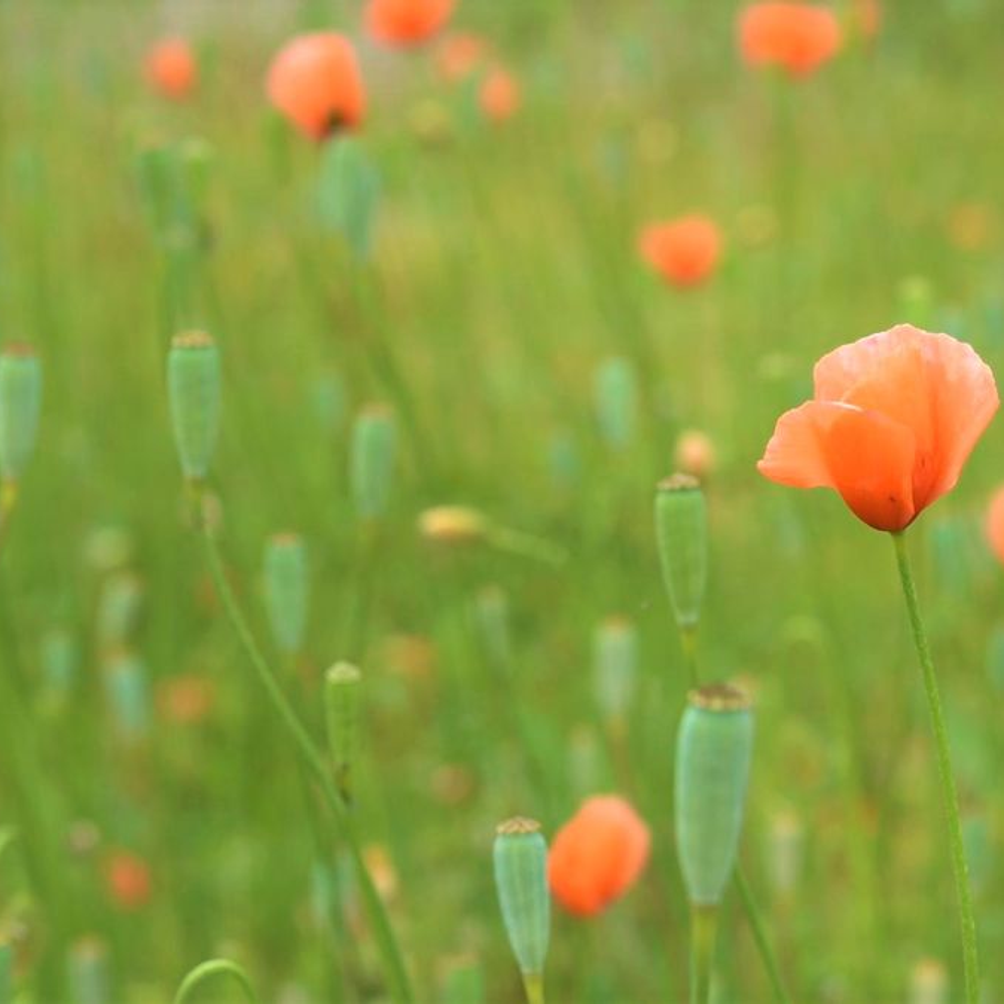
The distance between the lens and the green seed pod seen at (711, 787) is 305 mm.
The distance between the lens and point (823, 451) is 329 mm.
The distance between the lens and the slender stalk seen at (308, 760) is 411 mm.
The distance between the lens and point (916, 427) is 332 mm.
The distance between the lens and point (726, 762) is 304 mm.
